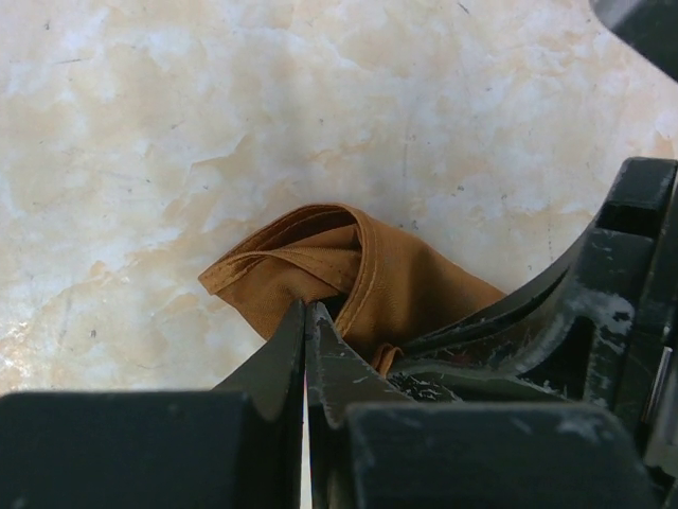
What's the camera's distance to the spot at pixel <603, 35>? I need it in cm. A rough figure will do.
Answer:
23
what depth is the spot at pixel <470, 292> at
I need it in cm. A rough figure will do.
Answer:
19
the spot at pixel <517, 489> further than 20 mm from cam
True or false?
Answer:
True.
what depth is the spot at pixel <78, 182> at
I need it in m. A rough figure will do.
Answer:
0.18
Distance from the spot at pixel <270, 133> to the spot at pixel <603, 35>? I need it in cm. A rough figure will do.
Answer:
18
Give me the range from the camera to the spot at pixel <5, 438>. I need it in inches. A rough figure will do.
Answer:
1
